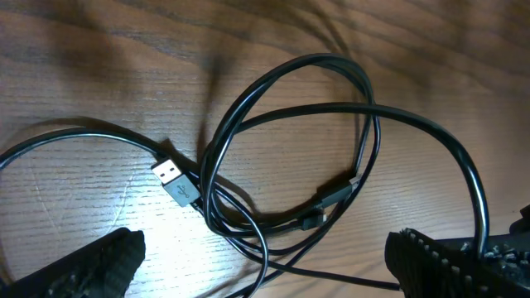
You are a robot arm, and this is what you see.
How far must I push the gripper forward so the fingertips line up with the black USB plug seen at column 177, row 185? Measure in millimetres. Approximately 60 millimetres.
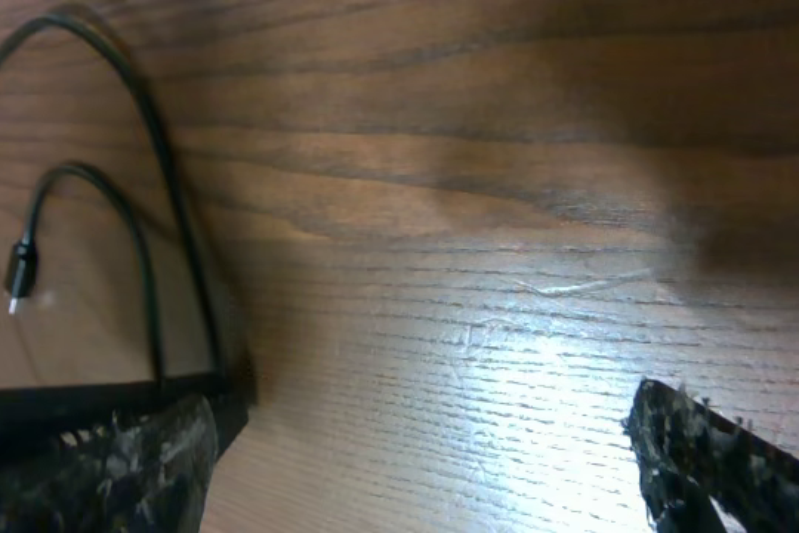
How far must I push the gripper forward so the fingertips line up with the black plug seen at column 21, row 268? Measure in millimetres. Approximately 161 millimetres.
